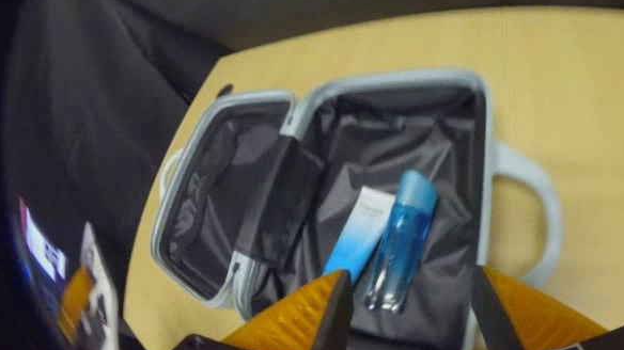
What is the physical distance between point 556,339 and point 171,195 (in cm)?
46.2

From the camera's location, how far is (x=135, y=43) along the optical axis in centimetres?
61.1

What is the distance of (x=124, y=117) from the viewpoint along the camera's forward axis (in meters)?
0.744

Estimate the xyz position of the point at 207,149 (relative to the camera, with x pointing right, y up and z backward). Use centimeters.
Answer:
(-14.8, 3.9, -47.9)

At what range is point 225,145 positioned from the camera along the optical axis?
0.468 meters

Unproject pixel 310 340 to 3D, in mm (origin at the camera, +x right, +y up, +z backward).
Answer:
(-4, -58, -98)

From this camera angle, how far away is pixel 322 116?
0.385 metres

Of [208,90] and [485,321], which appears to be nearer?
[485,321]

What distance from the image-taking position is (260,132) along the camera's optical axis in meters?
0.444

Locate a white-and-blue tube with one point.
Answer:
[360,243]

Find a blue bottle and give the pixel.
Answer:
[402, 243]

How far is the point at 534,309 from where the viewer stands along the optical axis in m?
0.091

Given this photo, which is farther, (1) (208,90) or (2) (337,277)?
(1) (208,90)

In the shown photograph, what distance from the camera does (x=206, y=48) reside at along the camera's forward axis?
2.200 ft

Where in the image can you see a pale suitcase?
(390, 78)

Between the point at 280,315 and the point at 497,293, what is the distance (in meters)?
0.078

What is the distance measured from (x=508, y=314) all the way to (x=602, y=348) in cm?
3.8

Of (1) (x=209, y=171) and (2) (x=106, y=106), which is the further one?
(2) (x=106, y=106)

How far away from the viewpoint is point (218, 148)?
471mm
